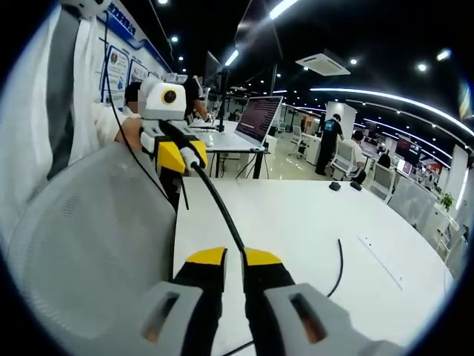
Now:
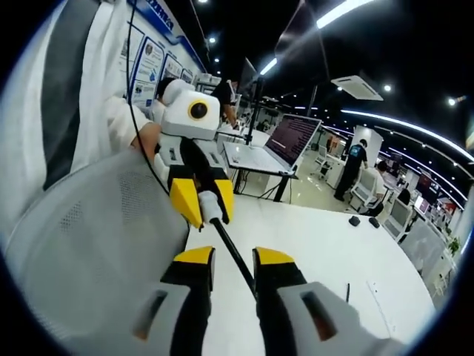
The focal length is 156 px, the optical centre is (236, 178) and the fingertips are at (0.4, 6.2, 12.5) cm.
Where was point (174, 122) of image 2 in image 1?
[151, 109]
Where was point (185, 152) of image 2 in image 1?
[164, 128]
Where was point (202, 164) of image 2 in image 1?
[178, 134]
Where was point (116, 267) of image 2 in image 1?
[114, 256]
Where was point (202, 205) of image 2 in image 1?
[184, 156]
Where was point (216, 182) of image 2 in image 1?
[191, 142]
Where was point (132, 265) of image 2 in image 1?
[128, 254]
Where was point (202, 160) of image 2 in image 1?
[177, 132]
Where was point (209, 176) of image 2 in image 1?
[185, 140]
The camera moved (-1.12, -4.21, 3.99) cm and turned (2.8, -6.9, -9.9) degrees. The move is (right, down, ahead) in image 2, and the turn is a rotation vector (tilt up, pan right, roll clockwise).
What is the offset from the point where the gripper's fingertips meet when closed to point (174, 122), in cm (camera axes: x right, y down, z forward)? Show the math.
In image 1: (151, 109)
Lens distortion: too large to triangulate
Estimated depth ≈ 17.9 cm
Right of the camera ≈ -8.0 cm
Down from the camera ≈ -7.1 cm
From the fingertips = (right, down, depth) - fingertips = (-8.0, -7.1, 17.9) - (0.4, 6.2, 12.5) = (-8.4, -13.3, 5.4) cm
Is that point where the fingertips would close? no
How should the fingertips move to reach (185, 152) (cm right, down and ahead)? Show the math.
In image 1: (164, 128)
Lens distortion: too large to triangulate
Estimated depth ≈ 20.1 cm
Right of the camera ≈ -6.9 cm
Down from the camera ≈ -3.5 cm
From the fingertips = (right, down, depth) - fingertips = (-6.9, -3.5, 20.1) - (0.4, 6.2, 12.5) = (-7.3, -9.7, 7.6) cm
Is that point where the fingertips would close? no
